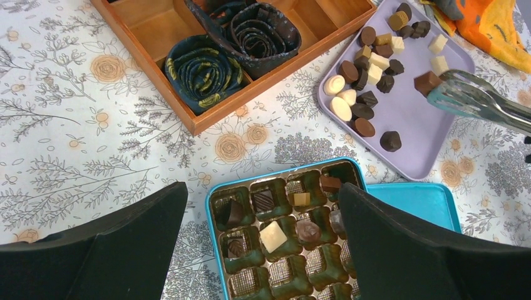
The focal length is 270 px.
With respect to the flowery table cover at (x=98, y=145), what is the relative position of the lilac tray at (x=406, y=115) along the camera's left/right, up/down and forward/back axes? Report lengths in centimeters.
right by 42.5; up by 5.3; forward by 13.3

On the image's horizontal axis, does the flowery table cover at (x=98, y=145) fall left or right of the blue lid at (x=424, y=199)?
left

The blue lid at (x=424, y=199) remains still. In the picture, must the flowery table cover at (x=98, y=145) travel down or up to get to it?
down

